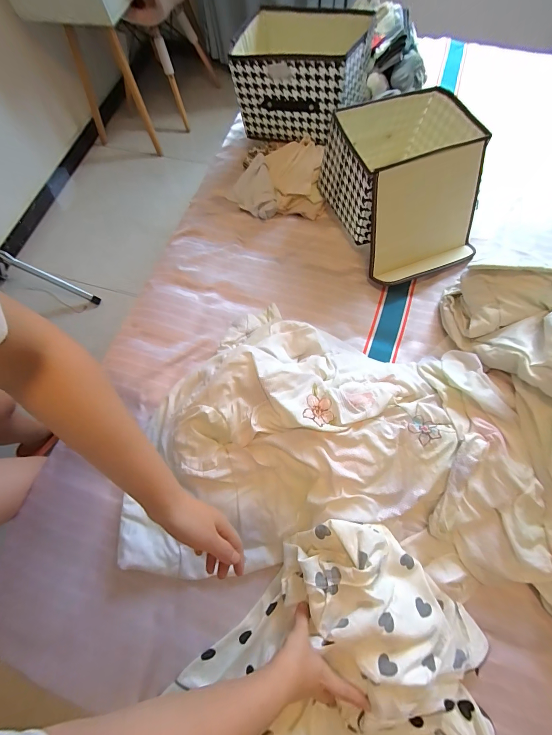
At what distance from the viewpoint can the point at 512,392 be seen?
53.0cm

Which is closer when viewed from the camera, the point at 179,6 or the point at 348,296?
the point at 348,296

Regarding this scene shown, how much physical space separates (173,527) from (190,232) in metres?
0.66

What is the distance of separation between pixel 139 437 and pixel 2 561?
1.592 ft

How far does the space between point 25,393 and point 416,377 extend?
54.7cm

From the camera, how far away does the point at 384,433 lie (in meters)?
0.50

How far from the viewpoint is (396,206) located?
24.42 inches

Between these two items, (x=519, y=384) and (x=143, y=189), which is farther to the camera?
(x=143, y=189)

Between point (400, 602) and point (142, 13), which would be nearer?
point (400, 602)

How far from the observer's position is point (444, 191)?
25.04 inches

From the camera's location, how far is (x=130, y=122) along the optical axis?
5.409 feet

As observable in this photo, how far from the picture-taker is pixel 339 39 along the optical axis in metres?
0.74

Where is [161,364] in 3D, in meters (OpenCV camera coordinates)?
(-0.236, -0.006, 0.647)

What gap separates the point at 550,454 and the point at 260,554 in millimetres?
481

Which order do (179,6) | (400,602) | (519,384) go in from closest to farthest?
1. (400,602)
2. (519,384)
3. (179,6)

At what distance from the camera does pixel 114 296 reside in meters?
1.34

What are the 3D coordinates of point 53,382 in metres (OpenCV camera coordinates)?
(-0.205, 0.014, 0.289)

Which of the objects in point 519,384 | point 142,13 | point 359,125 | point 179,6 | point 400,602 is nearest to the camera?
point 400,602

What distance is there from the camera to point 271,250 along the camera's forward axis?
737 millimetres

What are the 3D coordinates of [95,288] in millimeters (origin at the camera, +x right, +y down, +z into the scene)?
(-763, -335, 1324)

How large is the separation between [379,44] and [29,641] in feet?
4.76

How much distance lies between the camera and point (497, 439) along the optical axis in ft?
1.60

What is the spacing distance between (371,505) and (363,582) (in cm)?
10.2
